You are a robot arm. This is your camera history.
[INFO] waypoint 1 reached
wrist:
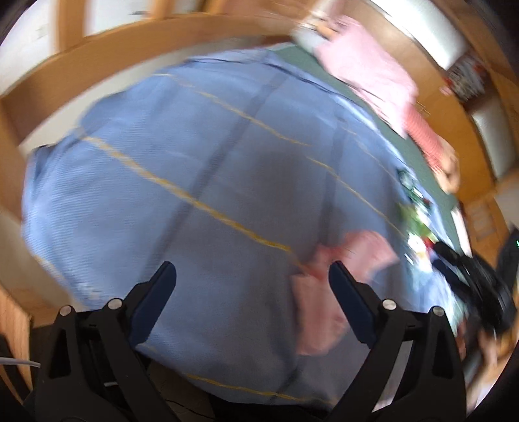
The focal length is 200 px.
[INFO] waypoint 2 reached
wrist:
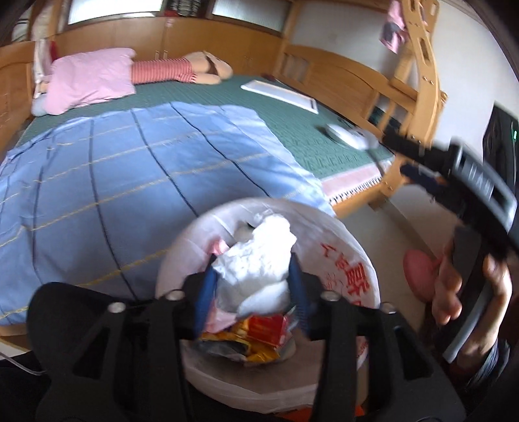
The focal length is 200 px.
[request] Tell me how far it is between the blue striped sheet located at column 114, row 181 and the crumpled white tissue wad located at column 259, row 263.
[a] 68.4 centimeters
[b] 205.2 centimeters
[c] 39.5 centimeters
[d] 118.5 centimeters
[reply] c
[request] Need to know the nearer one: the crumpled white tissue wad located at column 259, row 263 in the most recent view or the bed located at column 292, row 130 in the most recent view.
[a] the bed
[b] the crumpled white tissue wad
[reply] b
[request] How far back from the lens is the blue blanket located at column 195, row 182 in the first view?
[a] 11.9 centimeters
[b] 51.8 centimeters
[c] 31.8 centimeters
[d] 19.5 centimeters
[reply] d
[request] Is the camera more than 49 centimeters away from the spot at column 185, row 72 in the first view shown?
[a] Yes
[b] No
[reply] b
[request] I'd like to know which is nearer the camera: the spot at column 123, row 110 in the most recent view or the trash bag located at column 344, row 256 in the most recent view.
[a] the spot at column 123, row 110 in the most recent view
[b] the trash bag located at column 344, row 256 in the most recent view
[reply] b
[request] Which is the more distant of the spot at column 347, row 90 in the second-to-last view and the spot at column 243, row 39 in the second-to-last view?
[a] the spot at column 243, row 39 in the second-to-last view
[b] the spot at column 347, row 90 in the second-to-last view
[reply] b
